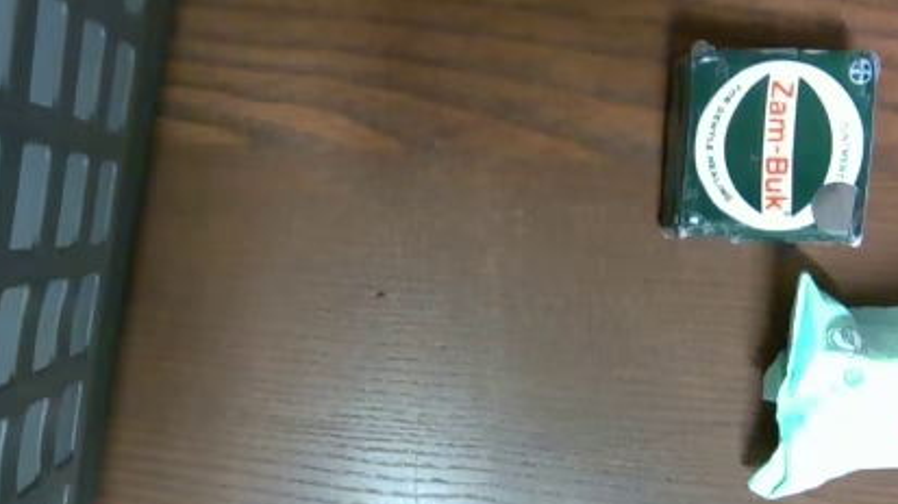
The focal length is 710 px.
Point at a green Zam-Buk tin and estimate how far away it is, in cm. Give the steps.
Pixel: (770, 109)
Edges: (671, 138), (871, 149)
Size in pixels = √((871 − 671)² + (149 − 138)²) = 200 px
True size ≈ 6.5 cm
Distance = focal length × true size ÷ size in pixels = 710 × 6.5 ÷ 200 = 23.1 cm
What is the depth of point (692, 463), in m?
0.269
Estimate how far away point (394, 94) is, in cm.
26.3
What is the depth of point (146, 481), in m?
0.284
